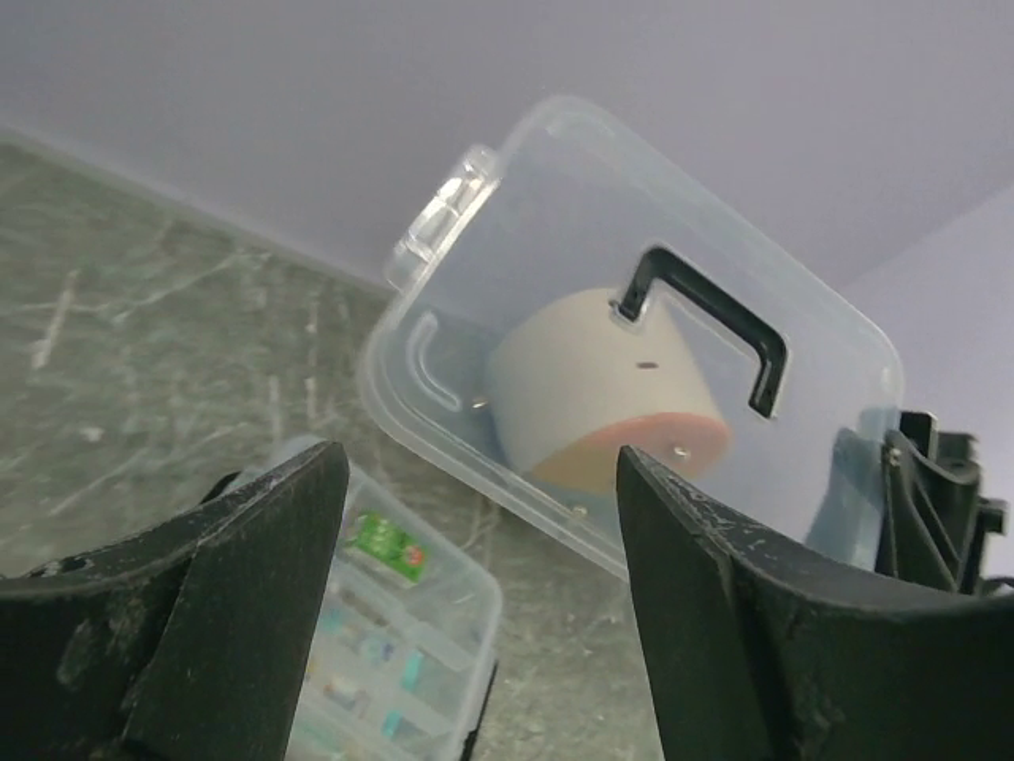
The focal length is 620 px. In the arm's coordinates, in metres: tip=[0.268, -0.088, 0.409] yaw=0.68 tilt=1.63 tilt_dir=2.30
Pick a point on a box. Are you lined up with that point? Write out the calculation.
Box: at (590, 308)
Going straight down, the gripper lands: below the picture
Error right in the picture ≈ 0.043 m
Error up in the picture ≈ 0.100 m
Picture right, in the arm's axes = (cos(yaw), sin(yaw)) = (cos(0.68), sin(0.68)) = (0.778, 0.629)
Picture up, in the arm's axes = (-sin(yaw), cos(yaw)) = (-0.629, 0.778)
Move = error right × picture right + error up × picture up = 0.043 × (0.778, 0.629) + 0.100 × (-0.629, 0.778) = (-0.029, 0.105) m
Goal = tip + move = (0.268, -0.088) + (-0.029, 0.105) = (0.239, 0.017) m
Length of the move = √((-0.029)² + 0.105²) = 0.109 m
Lined up (within 0.02 m)? 0.109 ≥ 0.02, so no
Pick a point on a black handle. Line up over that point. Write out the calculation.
Black handle: at (659, 265)
Going straight down, the gripper lands: below the picture
Error right in the picture ≈ 0.063 m
Error up in the picture ≈ 0.123 m
Picture right, in the arm's axes = (cos(yaw), sin(yaw)) = (cos(0.68), sin(0.68)) = (0.778, 0.629)
Picture up, in the arm's axes = (-sin(yaw), cos(yaw)) = (-0.629, 0.778)
Move = error right × picture right + error up × picture up = 0.063 × (0.778, 0.629) + 0.123 × (-0.629, 0.778) = (-0.028, 0.135) m
Goal = tip + move = (0.268, -0.088) + (-0.028, 0.135) = (0.240, 0.047) m
Length of the move = √((-0.028)² + 0.135²) = 0.138 m
Lined up before the move (within 0.02 m)? 0.138 ≥ 0.02, so no
